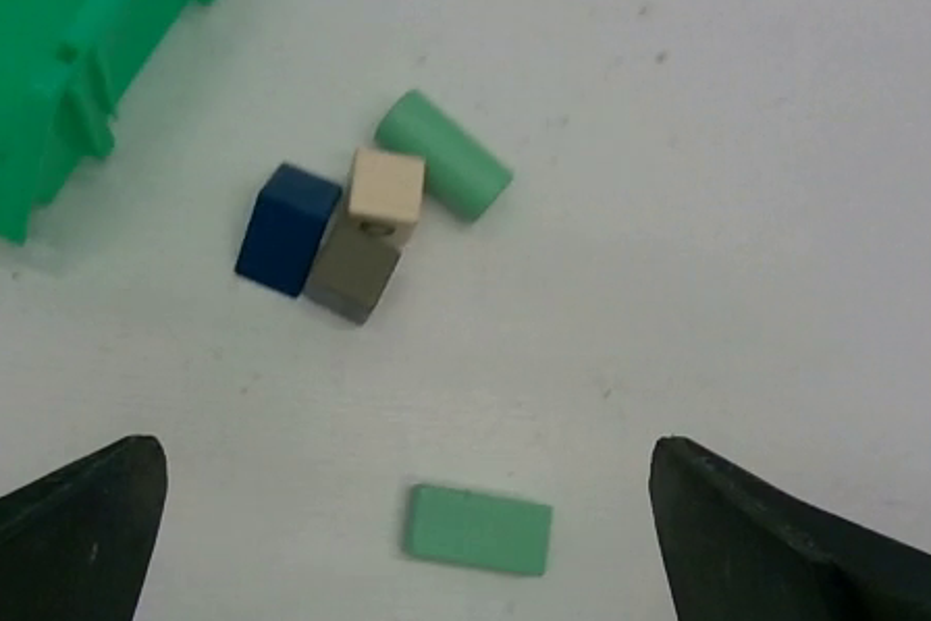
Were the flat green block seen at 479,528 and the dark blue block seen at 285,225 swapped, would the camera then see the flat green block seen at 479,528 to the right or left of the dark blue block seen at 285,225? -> left
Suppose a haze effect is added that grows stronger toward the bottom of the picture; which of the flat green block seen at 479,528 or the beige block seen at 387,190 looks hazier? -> the flat green block
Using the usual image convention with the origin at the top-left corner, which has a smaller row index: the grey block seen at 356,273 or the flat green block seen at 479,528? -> the grey block
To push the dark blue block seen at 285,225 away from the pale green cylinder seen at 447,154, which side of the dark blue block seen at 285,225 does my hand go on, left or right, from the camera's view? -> right
